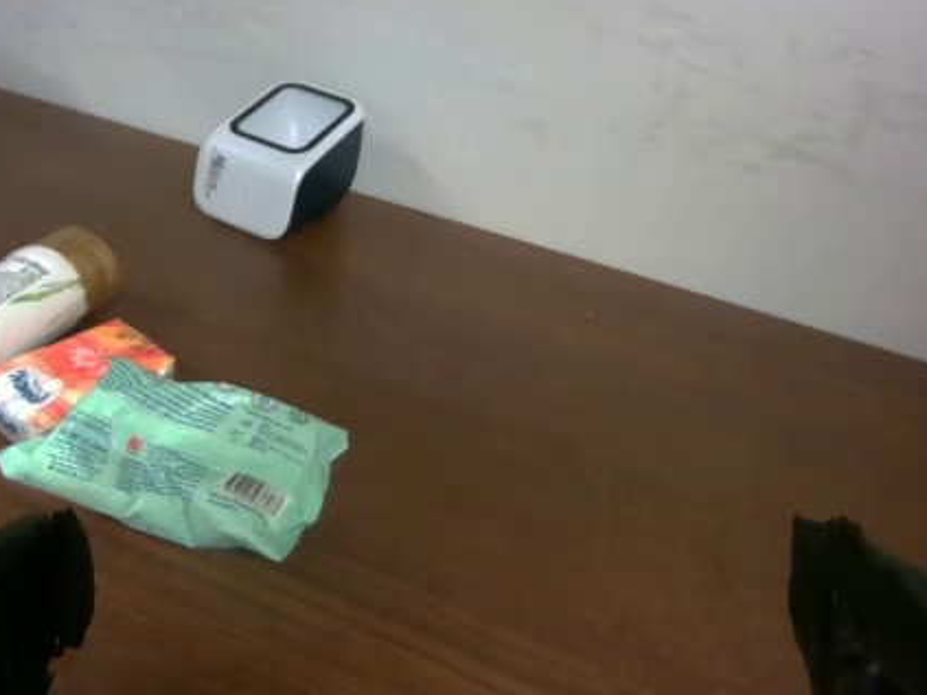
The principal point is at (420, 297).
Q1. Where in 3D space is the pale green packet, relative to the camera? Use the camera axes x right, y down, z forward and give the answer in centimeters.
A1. -9.4, 6.5, 29.0

